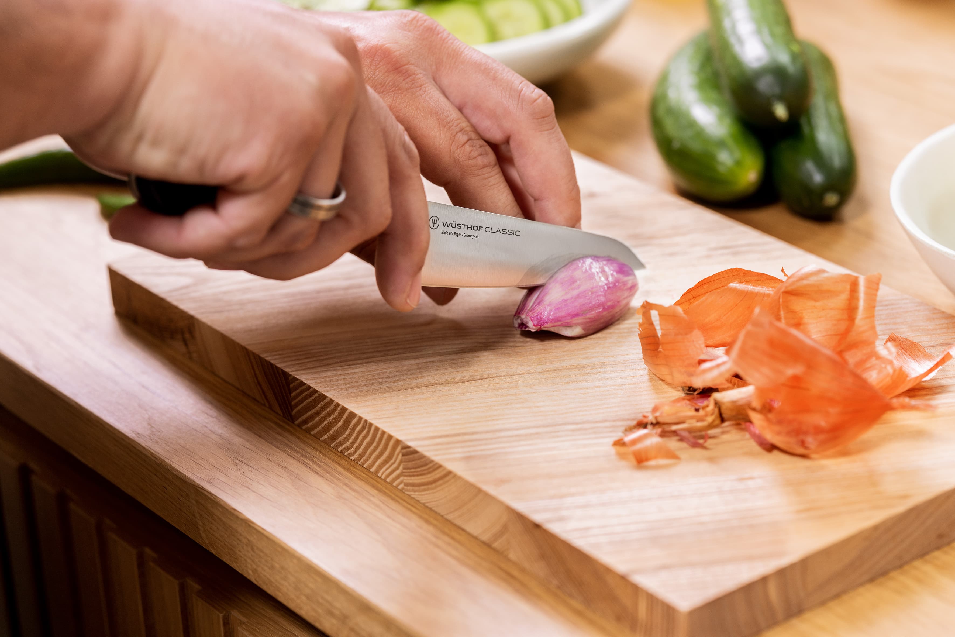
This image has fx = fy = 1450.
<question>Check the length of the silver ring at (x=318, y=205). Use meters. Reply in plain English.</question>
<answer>Probably 0.022 m.</answer>
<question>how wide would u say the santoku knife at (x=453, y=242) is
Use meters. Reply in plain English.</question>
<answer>I'd put it at 0.035 m.</answer>
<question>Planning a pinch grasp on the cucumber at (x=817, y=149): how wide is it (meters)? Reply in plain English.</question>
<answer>Close to 0.045 m.</answer>
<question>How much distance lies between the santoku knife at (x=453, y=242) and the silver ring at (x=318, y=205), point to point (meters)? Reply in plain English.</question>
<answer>Looks like 0.105 m.</answer>
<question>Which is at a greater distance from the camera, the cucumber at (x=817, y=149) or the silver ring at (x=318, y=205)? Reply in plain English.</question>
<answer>The cucumber, it's more distant.</answer>
